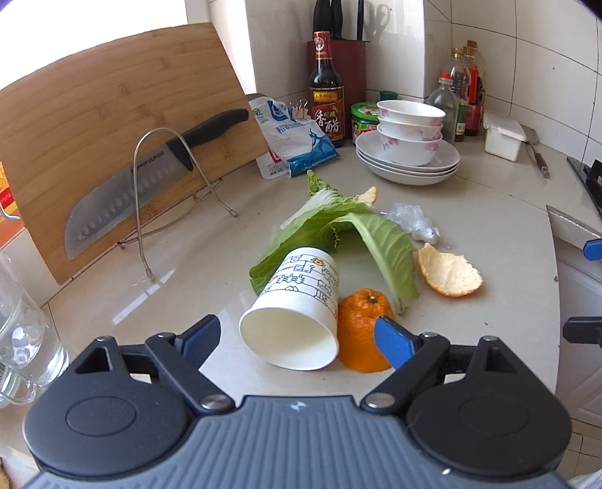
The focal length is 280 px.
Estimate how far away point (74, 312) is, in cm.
26.4
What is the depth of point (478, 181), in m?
0.418
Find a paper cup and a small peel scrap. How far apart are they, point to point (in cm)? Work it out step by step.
Paper cup: at (289, 326), depth ≈ 18.6 cm
Small peel scrap: at (448, 274), depth ≈ 26.0 cm
Gap across the image ≈ 16.4 cm
Depth gap = 26.0 − 18.6 = 7.4 cm
Straight-line distance = √(gap across the image² + depth gap²) = √(16.4² + 7.4²) = 18.0 cm
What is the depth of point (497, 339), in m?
0.079
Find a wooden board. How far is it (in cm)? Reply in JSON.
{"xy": [74, 119], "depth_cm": 21.3}
